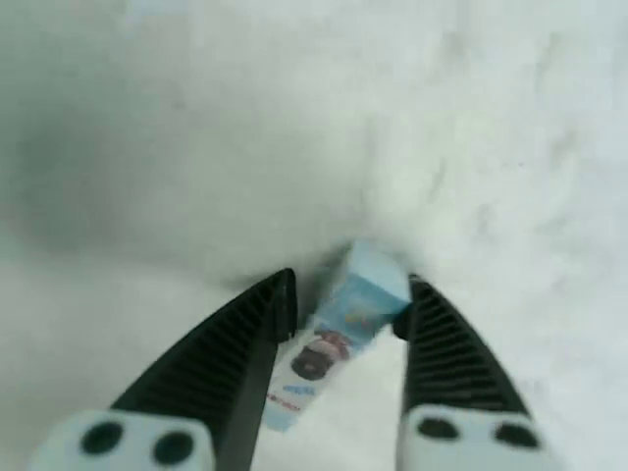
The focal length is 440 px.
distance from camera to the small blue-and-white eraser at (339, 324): 12.9 cm.
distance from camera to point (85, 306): 15.6 cm.
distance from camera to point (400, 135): 13.0 cm.
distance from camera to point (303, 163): 13.3 cm.
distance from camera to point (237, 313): 11.5 cm.
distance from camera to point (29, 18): 11.3 cm.
